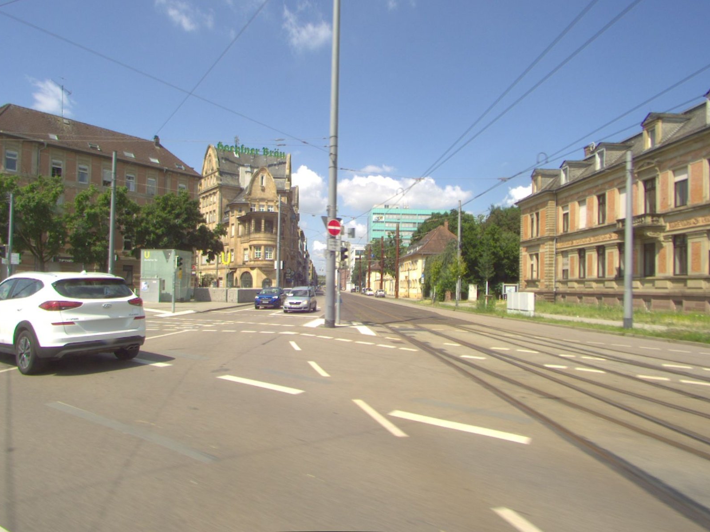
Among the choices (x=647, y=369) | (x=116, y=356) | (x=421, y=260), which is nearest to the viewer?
(x=116, y=356)

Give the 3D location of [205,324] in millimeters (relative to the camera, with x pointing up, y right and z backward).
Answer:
(-1995, -5277, -14975)

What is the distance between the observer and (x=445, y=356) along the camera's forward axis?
1023 centimetres

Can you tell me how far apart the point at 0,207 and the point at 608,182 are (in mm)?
49371

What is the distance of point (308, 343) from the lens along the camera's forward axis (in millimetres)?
10960

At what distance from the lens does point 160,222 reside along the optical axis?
1775 inches

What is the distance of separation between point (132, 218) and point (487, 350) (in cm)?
4460

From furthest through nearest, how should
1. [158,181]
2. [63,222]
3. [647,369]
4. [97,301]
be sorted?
1. [158,181]
2. [63,222]
3. [647,369]
4. [97,301]

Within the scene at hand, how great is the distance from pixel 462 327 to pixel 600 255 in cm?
2526

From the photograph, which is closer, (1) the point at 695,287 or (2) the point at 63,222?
(1) the point at 695,287

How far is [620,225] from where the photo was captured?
33.0 meters

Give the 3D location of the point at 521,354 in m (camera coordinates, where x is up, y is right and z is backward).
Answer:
(-2.08, 4.07, -10.97)

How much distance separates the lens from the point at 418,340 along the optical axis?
13.3 m

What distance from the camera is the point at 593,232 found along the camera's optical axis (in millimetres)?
37939

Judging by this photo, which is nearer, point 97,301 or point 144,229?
point 97,301

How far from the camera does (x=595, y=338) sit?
15.7 m

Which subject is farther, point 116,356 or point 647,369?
point 647,369

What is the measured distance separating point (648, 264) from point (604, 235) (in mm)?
4705

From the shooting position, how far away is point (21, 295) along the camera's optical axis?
7.11m

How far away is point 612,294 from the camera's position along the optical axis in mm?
35416

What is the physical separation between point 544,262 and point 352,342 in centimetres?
3787

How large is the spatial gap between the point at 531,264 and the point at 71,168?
5090 centimetres

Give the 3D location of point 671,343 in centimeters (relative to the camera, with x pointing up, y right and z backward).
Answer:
(-253, 1062, -1535)
